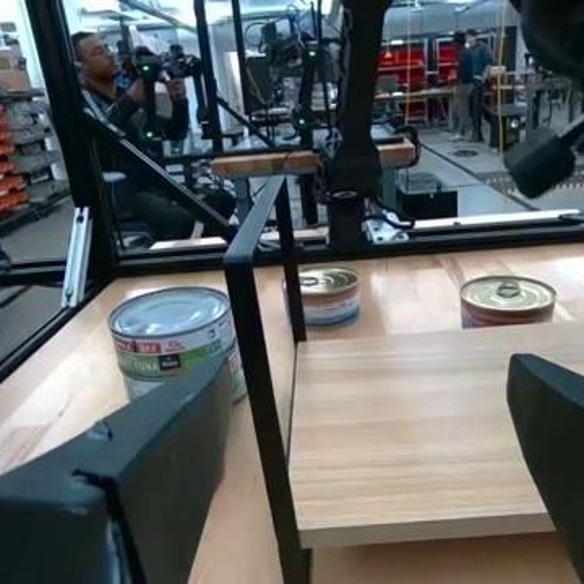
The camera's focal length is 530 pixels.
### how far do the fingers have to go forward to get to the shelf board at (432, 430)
About 15.7 cm along the axis.

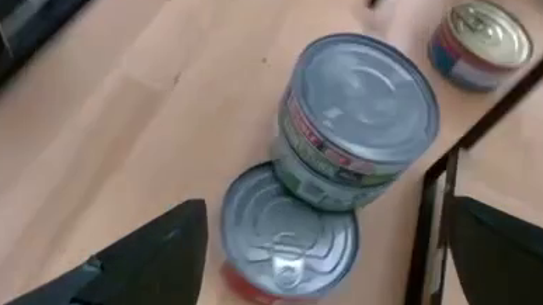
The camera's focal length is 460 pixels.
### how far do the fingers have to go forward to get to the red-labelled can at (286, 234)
About 13.5 cm along the axis.

